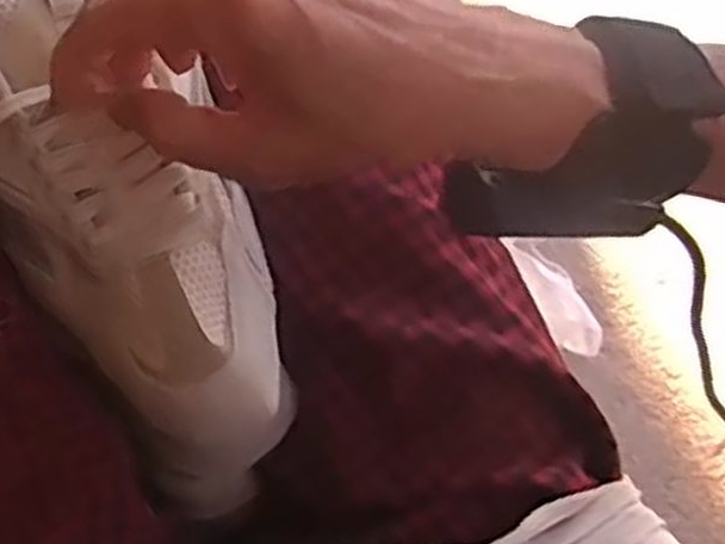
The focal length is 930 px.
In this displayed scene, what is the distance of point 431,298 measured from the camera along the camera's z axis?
398mm

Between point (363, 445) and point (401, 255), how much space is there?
7.8 cm

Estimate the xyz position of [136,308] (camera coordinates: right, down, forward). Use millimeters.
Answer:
(-85, 14, 345)

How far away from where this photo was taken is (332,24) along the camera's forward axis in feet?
0.892

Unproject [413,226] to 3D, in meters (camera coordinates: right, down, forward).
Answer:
(0.018, -0.019, 0.401)

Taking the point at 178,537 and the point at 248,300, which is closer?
the point at 248,300

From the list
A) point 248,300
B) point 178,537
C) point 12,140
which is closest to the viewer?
point 12,140

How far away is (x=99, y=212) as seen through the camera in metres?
0.341

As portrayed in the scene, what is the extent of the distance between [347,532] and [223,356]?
9.8cm

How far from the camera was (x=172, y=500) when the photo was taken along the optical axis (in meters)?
0.414

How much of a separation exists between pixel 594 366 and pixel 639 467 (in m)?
0.093

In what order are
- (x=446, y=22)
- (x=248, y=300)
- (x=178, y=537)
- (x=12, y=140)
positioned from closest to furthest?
(x=446, y=22) → (x=12, y=140) → (x=248, y=300) → (x=178, y=537)

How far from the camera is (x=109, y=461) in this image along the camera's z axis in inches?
14.39

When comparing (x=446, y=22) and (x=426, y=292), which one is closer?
(x=446, y=22)

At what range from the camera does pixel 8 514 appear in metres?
0.334

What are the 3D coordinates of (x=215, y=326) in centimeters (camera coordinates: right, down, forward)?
(-5.6, 2.0, 34.8)

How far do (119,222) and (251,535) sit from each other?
16.2cm

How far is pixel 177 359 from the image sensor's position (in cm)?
34.3

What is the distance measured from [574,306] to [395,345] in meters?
0.525

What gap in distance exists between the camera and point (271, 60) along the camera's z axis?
0.887 feet

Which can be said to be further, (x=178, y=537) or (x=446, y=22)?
(x=178, y=537)

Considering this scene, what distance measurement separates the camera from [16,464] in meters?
0.341

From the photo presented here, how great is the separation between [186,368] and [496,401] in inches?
5.08
